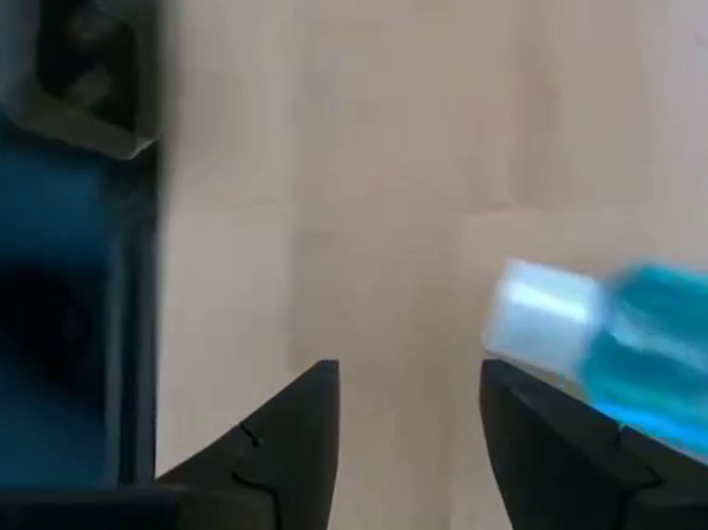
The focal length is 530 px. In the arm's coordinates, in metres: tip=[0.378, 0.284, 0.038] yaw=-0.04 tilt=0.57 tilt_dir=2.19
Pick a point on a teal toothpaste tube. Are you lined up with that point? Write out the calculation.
Teal toothpaste tube: pixel (682, 372)
Spot straight below the gripper: (441, 369)
Offset right in the picture ≈ 0.052 m
Offset up in the picture ≈ 0.002 m
Picture right, in the arm's axes = (cos(yaw), sin(yaw)) = (cos(-0.04), sin(-0.04)) = (0.999, -0.040)
Picture up, in the arm's axes = (-sin(yaw), cos(yaw)) = (0.040, 0.999)
Move = offset right × picture right + offset up × picture up = 0.052 × (0.999, -0.040) + 0.002 × (0.040, 0.999) = (0.052, 0.000) m
Target = tip + move = (0.378, 0.284) + (0.052, 0.000) = (0.430, 0.284) m
Distance to move = √(0.052² + 0.000²) = 0.052 m
Lined up (within 0.02 m)? 0.052 ≥ 0.02, so no
